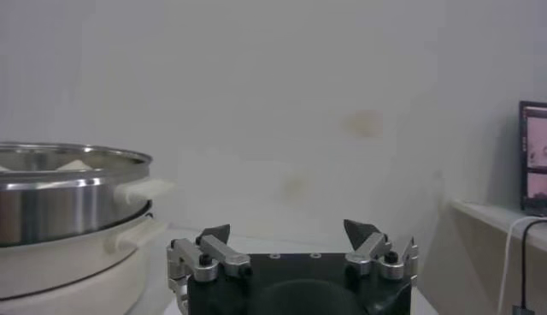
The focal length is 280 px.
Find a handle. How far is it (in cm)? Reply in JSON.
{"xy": [135, 236], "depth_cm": 35.9}
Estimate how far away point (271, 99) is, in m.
0.689
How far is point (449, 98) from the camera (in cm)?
67.0
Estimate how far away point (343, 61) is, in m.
0.671
